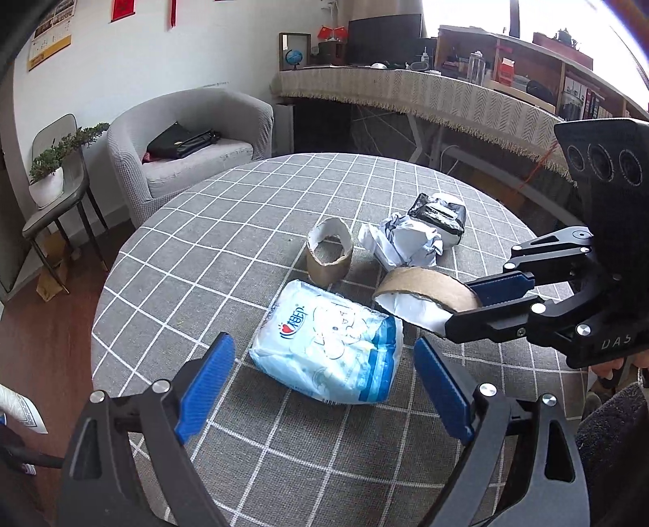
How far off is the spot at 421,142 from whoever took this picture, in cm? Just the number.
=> 104.8
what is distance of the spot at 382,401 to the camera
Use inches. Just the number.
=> 4.5
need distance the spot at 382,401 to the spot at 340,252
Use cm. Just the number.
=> 11.9
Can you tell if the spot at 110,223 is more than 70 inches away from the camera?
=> No
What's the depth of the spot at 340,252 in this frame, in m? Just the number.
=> 0.199
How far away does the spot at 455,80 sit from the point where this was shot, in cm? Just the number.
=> 55.5
